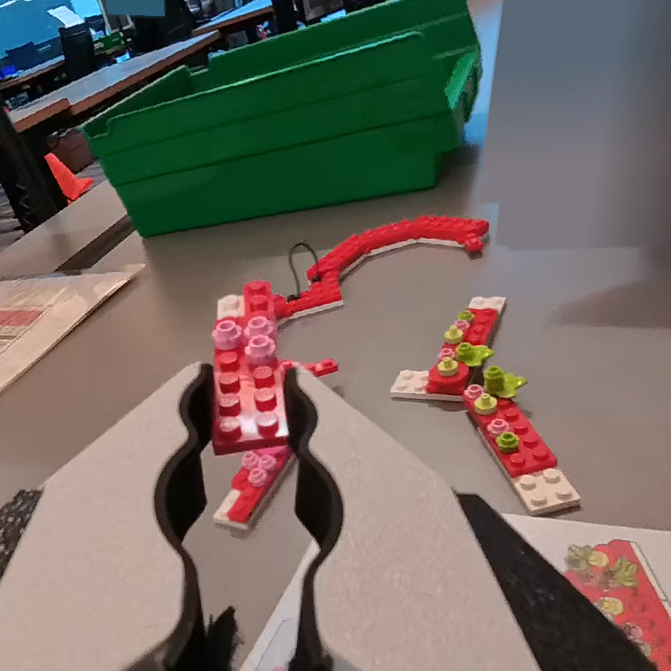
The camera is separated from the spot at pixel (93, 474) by 4 inches.
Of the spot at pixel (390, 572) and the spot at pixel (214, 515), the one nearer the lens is the spot at pixel (390, 572).
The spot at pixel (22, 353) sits 16 inches from the camera.
